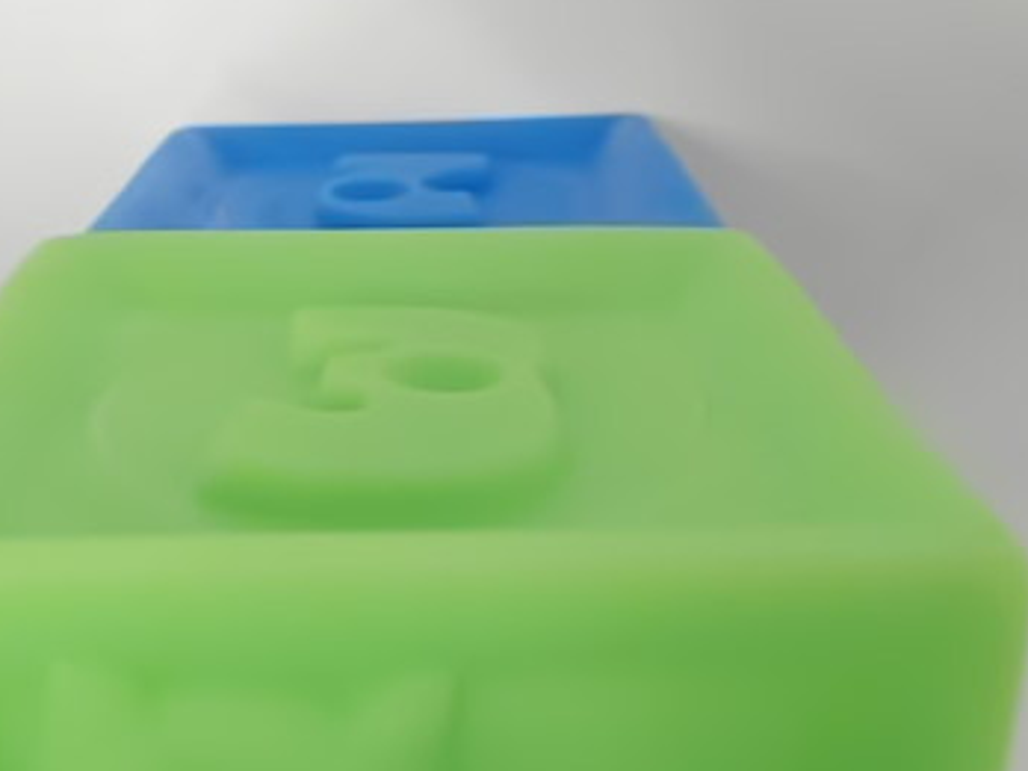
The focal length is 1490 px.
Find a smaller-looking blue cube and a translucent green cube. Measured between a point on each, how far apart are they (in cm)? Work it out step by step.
Smaller-looking blue cube: pixel (565, 169), depth ≈ 15.4 cm
Translucent green cube: pixel (323, 612), depth ≈ 7.2 cm
Gap across the image ≈ 3.4 cm
Depth gap = 15.4 - 7.2 = 8.2 cm
Total distance = √(gap across the image² + depth gap²) = √(3.4² + 8.2²) = 8.9 cm
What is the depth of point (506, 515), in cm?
7.7
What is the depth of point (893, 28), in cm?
16.3
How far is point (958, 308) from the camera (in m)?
0.172
